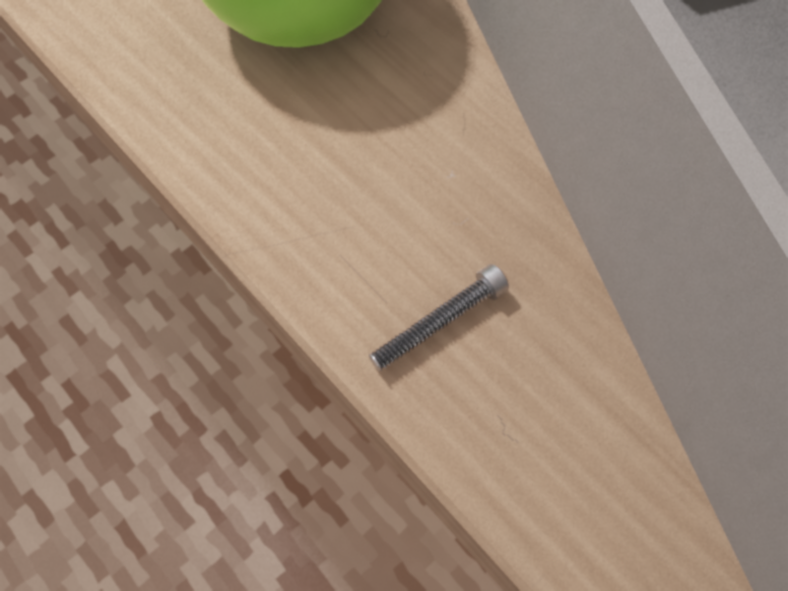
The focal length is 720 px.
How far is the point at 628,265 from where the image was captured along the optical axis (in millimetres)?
189

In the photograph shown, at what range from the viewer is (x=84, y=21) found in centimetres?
25.0

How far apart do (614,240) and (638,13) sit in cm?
6.2

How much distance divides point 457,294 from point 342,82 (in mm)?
85

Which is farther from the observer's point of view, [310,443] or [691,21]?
[310,443]

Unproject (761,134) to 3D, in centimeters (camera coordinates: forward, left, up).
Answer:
(22.5, -11.5, 5.0)

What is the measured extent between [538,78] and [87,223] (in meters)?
0.95

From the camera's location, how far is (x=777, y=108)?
0.23m

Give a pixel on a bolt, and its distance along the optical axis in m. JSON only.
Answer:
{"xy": [442, 315], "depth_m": 0.197}

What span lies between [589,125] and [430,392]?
3.23 inches

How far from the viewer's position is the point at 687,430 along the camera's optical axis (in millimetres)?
184

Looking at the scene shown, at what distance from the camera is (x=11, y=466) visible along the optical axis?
0.89 m

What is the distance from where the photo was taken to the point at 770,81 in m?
0.23

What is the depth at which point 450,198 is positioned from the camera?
8.65 inches

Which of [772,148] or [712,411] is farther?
[772,148]

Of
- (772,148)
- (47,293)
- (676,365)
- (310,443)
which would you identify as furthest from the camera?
(47,293)

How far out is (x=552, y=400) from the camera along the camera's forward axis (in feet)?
0.64

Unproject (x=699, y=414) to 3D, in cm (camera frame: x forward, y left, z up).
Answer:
(17.4, -7.4, -2.9)
